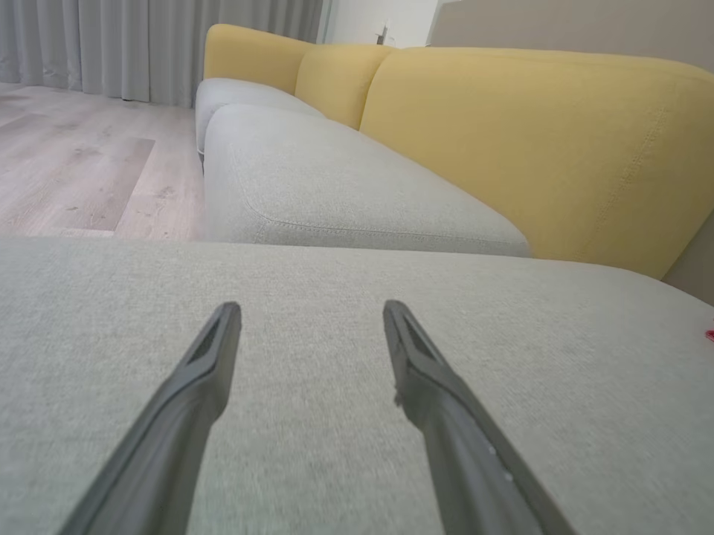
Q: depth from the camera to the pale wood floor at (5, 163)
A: 120.5 cm, roughly.
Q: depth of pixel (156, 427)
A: 5.9 cm, roughly.
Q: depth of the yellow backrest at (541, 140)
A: 78.2 cm, roughly.
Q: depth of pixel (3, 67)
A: 246.2 cm, roughly.
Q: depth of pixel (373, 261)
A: 35.9 cm, roughly.
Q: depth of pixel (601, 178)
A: 68.1 cm, roughly.
